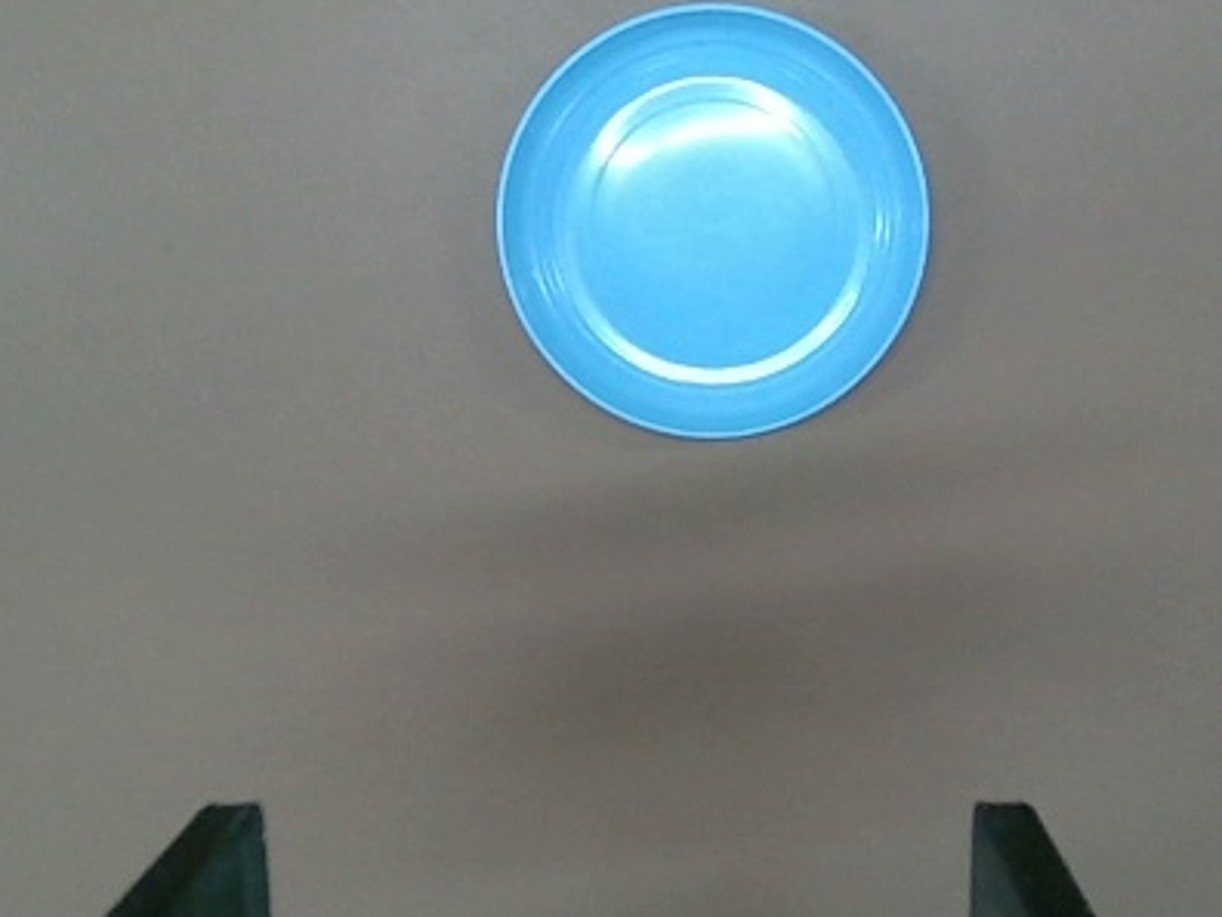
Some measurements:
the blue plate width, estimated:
8 inches
